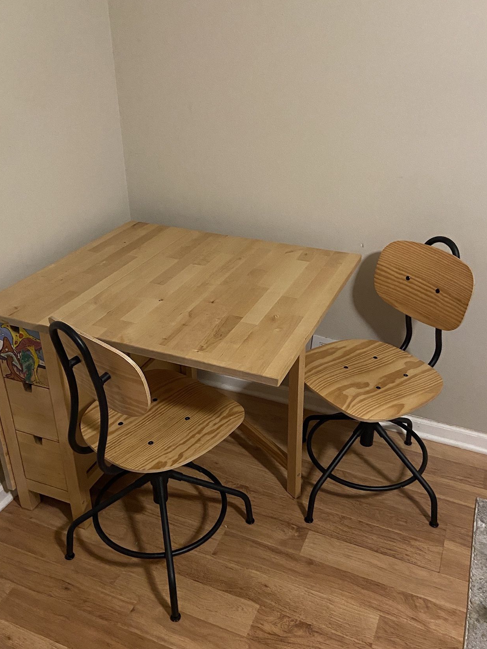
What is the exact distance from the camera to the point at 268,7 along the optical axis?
2.08m

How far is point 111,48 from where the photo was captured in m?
2.37

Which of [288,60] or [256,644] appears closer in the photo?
[256,644]

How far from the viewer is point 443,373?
2342mm

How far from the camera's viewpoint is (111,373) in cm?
144

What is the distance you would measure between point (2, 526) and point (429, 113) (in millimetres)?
2001

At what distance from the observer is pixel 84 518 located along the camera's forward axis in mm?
1896

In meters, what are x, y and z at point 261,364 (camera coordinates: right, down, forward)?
(0.05, 0.10, 1.55)

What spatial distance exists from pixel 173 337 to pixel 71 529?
74cm

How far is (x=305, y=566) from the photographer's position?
1.90 metres

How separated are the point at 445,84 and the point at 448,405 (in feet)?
3.88

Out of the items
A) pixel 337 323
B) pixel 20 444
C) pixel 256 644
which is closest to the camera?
pixel 256 644

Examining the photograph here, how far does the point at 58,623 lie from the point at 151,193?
1665 mm

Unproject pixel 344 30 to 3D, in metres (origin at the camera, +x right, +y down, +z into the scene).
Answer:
(0.33, -0.96, 2.01)

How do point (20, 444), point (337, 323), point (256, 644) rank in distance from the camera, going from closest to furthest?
1. point (256, 644)
2. point (20, 444)
3. point (337, 323)

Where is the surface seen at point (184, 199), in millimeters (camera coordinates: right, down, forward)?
(-246, -520, 2522)

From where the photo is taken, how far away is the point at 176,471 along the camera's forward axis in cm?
211

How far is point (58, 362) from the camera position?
5.81 feet

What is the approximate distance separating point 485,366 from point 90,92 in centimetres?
180

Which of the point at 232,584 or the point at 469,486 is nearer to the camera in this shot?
the point at 232,584

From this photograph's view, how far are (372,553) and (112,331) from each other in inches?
43.2

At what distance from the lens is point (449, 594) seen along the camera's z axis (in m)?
1.81
